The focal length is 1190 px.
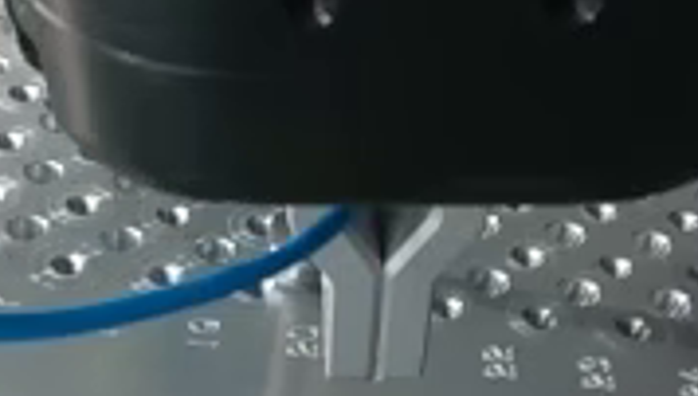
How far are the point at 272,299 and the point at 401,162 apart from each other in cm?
16.1

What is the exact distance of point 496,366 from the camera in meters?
0.24

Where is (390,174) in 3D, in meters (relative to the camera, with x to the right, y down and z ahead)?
(0.003, -0.002, 0.087)

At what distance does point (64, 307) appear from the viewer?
0.761 feet

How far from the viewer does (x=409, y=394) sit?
0.23 metres

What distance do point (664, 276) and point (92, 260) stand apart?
127 millimetres

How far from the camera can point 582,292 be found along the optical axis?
0.27 m

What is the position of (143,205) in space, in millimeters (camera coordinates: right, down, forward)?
(-46, 2, 262)

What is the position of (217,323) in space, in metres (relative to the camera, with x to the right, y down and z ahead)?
(-0.026, 0.025, 0.236)

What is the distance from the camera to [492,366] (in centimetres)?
23.9

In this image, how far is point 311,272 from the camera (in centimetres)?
25.3

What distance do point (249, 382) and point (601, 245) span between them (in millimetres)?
96

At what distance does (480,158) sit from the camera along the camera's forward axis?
8.7 cm

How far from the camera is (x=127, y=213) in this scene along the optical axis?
0.26 metres

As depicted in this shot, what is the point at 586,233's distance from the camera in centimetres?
27.9
